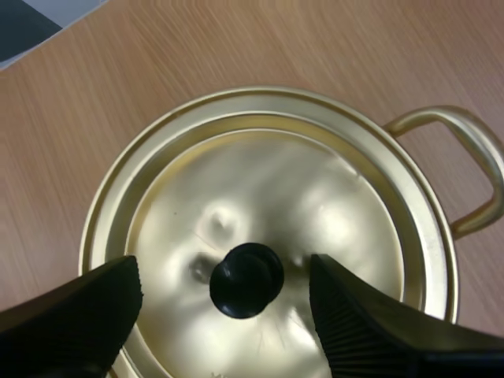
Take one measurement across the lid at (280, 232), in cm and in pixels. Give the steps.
True size ≈ 17.4 cm
Endpoints: (84, 232), (447, 232)
Apparent size = 447 − 84 = 363 px
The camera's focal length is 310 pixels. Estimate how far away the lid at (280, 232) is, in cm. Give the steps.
Distance from the camera = focal length × true size / apparent size = 310 × 17.4 / 363 = 14.9 cm
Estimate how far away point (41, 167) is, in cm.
25.4
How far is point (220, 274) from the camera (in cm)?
11.5
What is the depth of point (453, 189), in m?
0.19
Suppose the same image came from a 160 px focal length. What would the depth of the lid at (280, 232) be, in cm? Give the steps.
Distance from the camera = focal length × true size / apparent size = 160 × 17.4 / 363 = 7.7 cm
